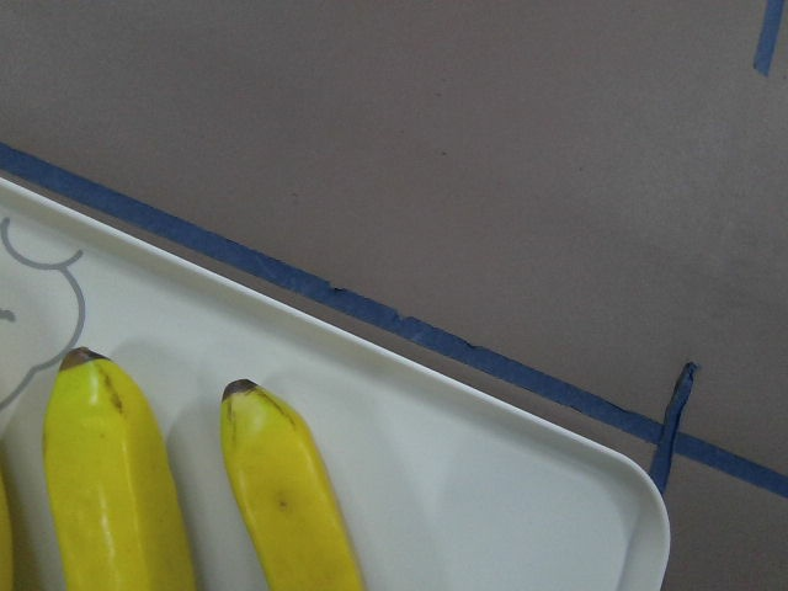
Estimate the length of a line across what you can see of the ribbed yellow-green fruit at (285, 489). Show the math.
Real size ≈ 3.1 cm
Edges: (238, 507), (326, 475)
Size in the image = sqrt((326 - 238)^2 + (507 - 475)^2) = 94 px
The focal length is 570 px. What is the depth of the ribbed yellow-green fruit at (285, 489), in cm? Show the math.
Depth = focal length * real size / size in the image = 570 * 3.1 / 94 = 18.8 cm
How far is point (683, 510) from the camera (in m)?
0.253
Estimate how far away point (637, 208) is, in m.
0.275
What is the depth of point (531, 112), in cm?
27.3
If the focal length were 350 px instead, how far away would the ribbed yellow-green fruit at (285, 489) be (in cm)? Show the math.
Depth = focal length * real size / size in the image = 350 * 3.1 / 94 = 11.5 cm
